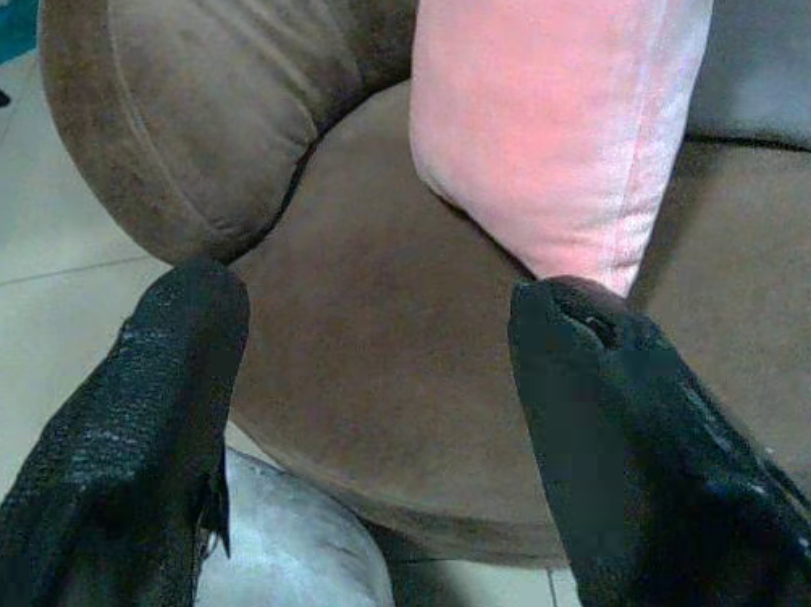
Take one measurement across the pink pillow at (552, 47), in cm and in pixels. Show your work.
Actual size ≈ 19.8 cm
Edge pixels: (418, 17), (694, 79)
Apparent size = √((694 − 418)² + (79 − 17)²) = 283 px
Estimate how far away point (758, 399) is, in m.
0.46
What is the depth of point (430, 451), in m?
0.51
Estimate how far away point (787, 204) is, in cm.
52.3
